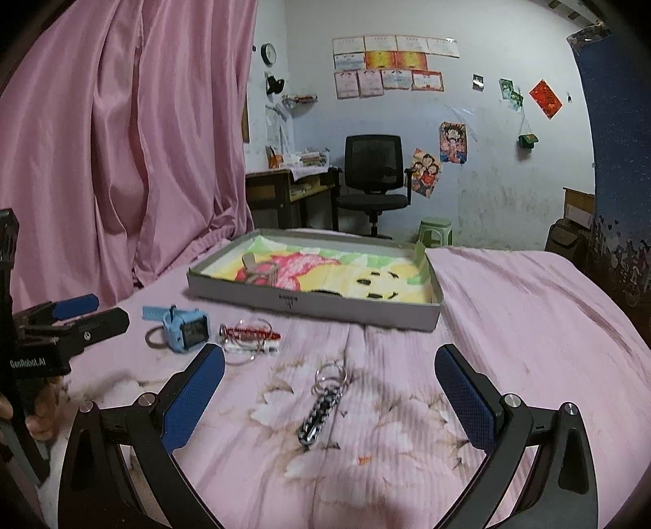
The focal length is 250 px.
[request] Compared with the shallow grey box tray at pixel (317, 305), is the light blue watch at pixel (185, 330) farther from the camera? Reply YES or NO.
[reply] NO.
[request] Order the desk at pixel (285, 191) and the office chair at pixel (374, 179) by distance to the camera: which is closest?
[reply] desk
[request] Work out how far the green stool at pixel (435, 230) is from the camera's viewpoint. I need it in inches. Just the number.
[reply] 70.3
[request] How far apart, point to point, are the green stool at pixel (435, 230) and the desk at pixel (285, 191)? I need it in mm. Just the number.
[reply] 1255
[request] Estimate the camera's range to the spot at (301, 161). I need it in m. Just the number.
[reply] 1.642
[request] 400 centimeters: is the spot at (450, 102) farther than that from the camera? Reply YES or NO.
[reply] NO.
